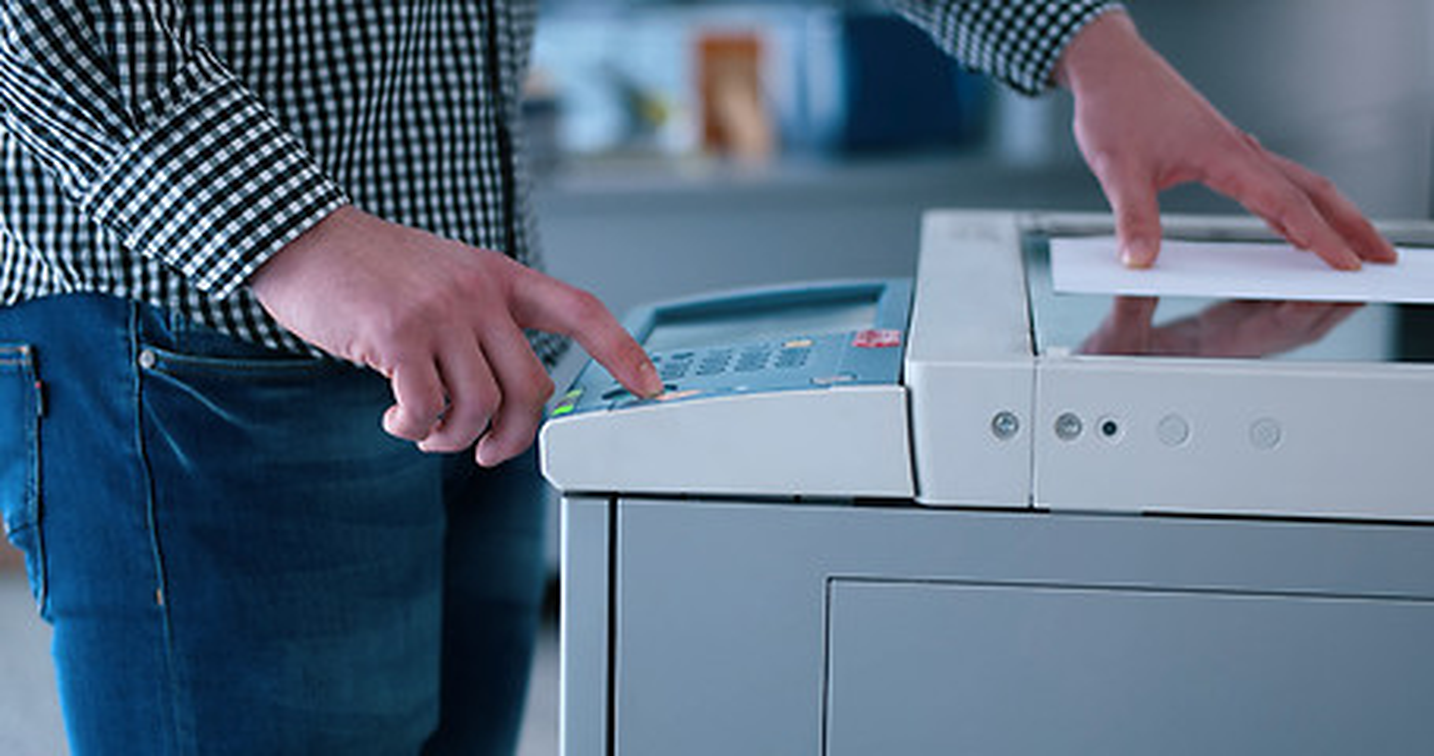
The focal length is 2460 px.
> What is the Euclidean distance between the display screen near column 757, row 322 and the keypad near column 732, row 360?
around 0.18 meters
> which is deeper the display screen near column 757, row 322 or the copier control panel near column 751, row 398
the display screen
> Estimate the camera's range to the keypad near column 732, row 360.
around 1.20 meters
